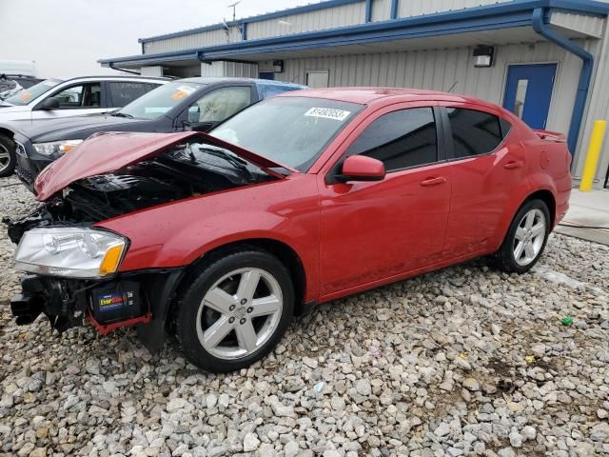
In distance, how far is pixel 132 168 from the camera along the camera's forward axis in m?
2.76

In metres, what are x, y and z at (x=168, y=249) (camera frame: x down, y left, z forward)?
(0.11, 0.69, 2.30)

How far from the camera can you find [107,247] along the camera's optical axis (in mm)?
2229

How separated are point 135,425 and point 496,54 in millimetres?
9293

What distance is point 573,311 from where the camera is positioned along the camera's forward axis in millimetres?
3666

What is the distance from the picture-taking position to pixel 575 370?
2895mm

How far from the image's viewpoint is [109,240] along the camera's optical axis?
224cm

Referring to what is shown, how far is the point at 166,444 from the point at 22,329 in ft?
5.17

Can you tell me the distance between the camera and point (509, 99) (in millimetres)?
8945

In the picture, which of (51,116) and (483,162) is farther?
(51,116)

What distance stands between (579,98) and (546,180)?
475cm

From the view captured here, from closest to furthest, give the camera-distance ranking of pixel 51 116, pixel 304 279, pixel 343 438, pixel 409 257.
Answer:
pixel 343 438
pixel 304 279
pixel 409 257
pixel 51 116

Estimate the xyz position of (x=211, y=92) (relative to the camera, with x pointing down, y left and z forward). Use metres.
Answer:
(-1.83, 1.25, 6.13)

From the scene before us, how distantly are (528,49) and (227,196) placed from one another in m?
8.18

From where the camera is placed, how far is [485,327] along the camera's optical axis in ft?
11.1

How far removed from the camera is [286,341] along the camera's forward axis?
3.06 meters

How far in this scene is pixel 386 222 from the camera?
3.07 metres

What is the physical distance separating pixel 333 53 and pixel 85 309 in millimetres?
11137

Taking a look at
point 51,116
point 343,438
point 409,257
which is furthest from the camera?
point 51,116

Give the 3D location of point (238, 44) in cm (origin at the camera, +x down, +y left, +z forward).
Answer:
(-559, 201, 1378)

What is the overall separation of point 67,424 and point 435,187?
8.89 ft

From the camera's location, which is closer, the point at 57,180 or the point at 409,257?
the point at 57,180

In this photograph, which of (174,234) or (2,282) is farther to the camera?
(2,282)
